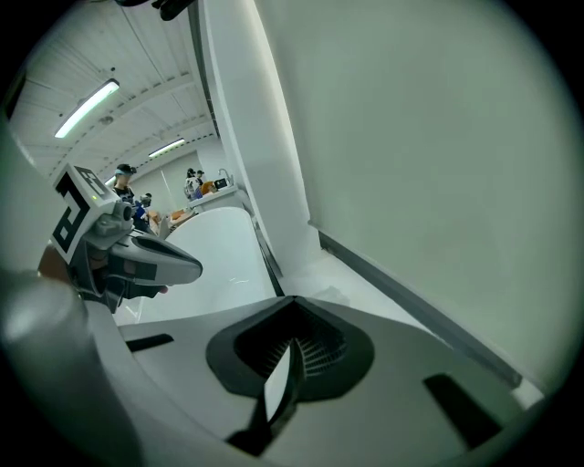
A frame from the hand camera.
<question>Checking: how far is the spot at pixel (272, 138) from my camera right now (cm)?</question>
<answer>I'd estimate 38.2 centimetres.</answer>
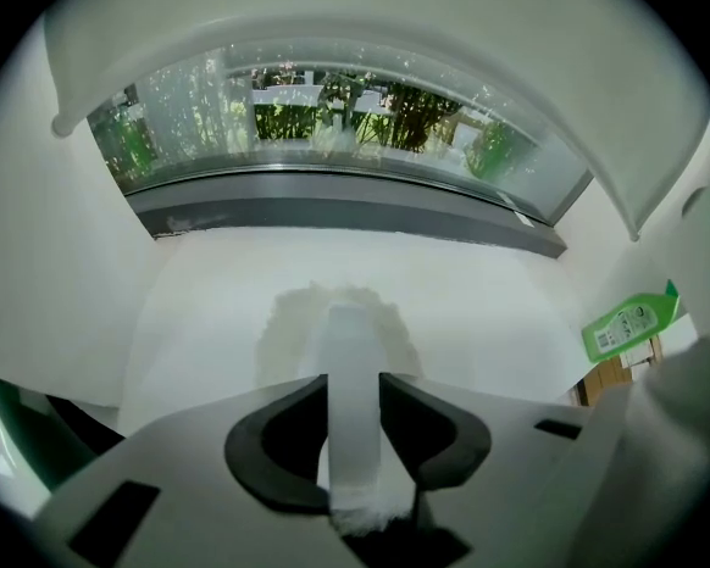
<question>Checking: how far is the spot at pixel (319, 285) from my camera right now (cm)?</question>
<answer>I'd estimate 19.2 centimetres.</answer>
